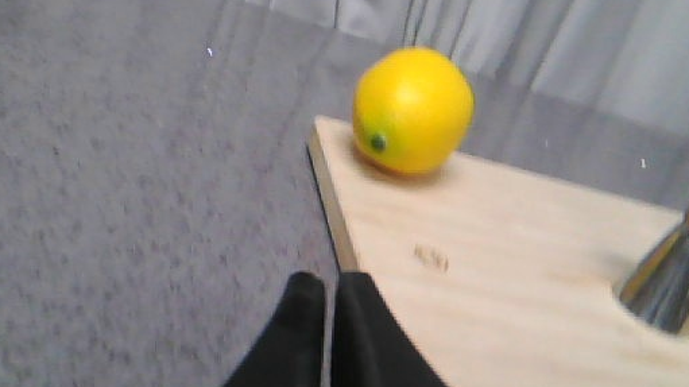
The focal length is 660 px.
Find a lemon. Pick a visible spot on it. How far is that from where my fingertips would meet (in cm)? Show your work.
Where the fingertips would meet: at (330, 319), depth ≈ 11.6 cm
Lemon: at (414, 103), depth ≈ 34.8 cm
Ahead = object depth - fingertip depth = 34.8 - 11.6 = 23.2 cm
Right of the fingertips ≈ 4.3 cm
Down from the fingertips ≈ -4.7 cm
Total distance = √(ahead² + right² + down²) = √(23.2² + 4.3² + (-4.7)²) = 24.1 cm
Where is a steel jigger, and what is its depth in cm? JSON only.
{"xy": [662, 291], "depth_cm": 32.3}
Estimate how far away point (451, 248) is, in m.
0.32
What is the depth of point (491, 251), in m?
0.33
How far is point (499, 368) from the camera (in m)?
0.24
